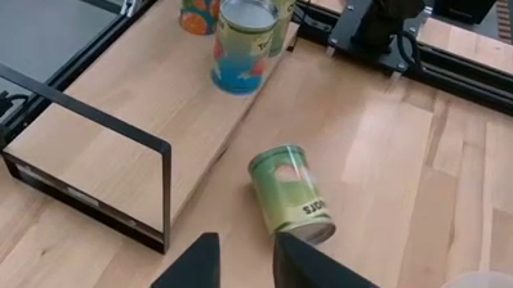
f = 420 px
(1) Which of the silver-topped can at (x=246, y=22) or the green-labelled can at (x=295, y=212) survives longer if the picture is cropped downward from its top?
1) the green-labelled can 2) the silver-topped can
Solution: 1)
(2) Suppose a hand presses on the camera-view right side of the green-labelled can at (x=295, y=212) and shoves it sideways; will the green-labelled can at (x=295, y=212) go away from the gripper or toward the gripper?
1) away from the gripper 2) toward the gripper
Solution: 2)
